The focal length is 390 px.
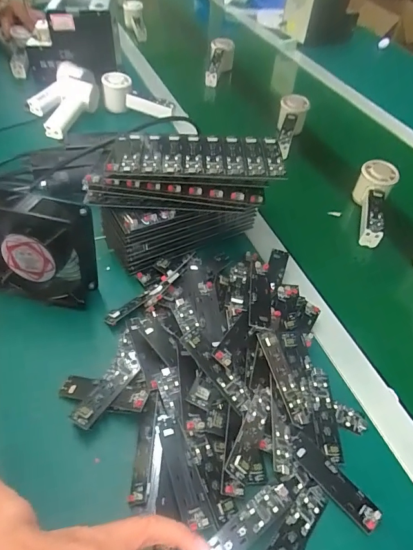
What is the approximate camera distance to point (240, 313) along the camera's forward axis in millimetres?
405

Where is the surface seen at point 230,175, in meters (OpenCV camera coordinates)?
(0.029, -0.117, 0.457)

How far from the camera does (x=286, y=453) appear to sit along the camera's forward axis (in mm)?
351

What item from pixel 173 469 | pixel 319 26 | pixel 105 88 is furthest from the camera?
pixel 319 26

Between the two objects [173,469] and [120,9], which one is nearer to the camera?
[173,469]

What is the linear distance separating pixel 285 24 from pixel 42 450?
1299mm

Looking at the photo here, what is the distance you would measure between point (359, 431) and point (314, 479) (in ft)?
0.232

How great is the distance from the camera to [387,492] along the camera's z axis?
34.8cm

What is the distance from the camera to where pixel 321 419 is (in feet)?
1.259

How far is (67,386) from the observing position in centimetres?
39.0

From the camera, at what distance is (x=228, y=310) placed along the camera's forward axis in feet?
1.325

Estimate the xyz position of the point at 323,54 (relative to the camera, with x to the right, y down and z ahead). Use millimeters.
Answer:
(366, -689, 1205)

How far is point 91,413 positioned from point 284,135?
59.4 cm

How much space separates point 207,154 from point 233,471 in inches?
13.87

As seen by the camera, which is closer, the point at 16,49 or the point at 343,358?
the point at 343,358

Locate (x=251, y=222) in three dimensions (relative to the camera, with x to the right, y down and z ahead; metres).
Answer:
(0.065, -0.076, 0.563)

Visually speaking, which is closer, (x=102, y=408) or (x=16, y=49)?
(x=102, y=408)

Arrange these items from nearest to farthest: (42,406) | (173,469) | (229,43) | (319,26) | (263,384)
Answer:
1. (173,469)
2. (263,384)
3. (42,406)
4. (229,43)
5. (319,26)

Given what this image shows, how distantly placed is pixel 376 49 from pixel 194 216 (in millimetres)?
1105

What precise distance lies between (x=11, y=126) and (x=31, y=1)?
803mm

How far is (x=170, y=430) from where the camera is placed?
35.1 cm

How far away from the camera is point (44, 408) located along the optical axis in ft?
1.442

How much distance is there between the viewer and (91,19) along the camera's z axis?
0.846m
